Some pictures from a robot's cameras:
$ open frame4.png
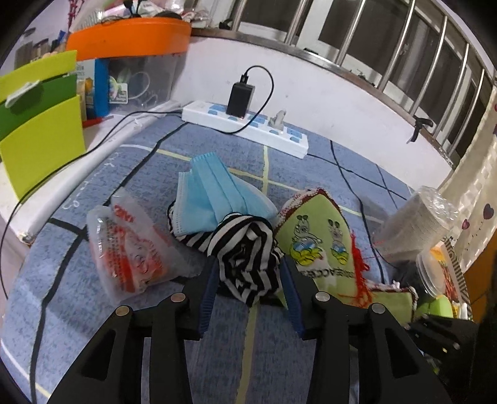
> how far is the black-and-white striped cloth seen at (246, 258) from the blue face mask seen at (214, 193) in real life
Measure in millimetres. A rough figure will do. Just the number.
57
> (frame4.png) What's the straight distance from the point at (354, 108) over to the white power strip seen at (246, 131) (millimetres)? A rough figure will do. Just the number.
324
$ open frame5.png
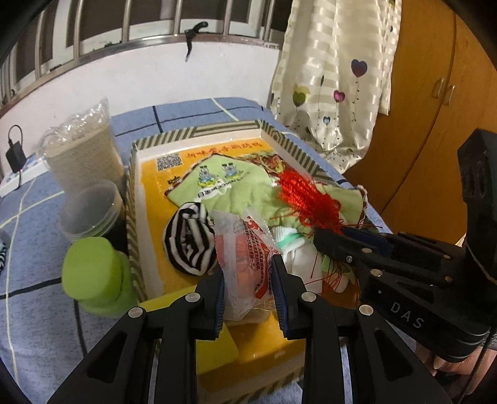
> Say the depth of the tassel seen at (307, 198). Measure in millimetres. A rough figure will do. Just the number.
153
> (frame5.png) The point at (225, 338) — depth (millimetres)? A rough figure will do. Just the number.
104
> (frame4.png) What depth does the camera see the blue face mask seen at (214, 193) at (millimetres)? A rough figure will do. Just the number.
148
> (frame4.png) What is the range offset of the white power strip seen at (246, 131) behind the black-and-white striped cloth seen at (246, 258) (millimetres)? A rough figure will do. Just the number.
211
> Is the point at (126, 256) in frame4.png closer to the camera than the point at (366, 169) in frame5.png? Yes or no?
yes
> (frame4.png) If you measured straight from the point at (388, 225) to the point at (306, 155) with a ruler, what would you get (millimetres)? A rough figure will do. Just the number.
215
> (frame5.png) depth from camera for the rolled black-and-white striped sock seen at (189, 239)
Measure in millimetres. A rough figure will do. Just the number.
155
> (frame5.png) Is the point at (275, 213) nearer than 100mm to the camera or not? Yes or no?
no
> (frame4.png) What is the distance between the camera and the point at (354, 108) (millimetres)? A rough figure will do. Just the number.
400
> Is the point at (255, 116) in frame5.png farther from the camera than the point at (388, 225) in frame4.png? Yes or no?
yes
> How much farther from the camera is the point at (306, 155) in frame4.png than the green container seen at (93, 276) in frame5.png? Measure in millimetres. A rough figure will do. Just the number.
275
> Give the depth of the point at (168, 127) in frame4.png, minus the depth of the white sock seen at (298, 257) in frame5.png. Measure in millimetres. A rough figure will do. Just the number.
147
